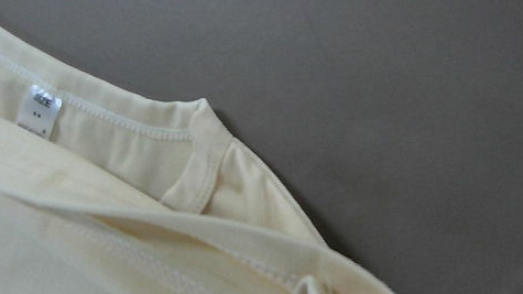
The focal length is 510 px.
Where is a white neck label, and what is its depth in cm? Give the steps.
Location: (40, 109)
Edges: (30, 130), (48, 94)
Apparent span = sqrt((48 - 30)^2 + (130 - 94)^2) = 40 px
Actual span: about 2.0 cm
Distance from the camera = focal length * actual span / apparent span = 510 * 2.0 / 40 = 25.5 cm
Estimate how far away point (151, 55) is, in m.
0.245
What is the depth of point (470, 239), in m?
0.202
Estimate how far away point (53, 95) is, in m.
0.252
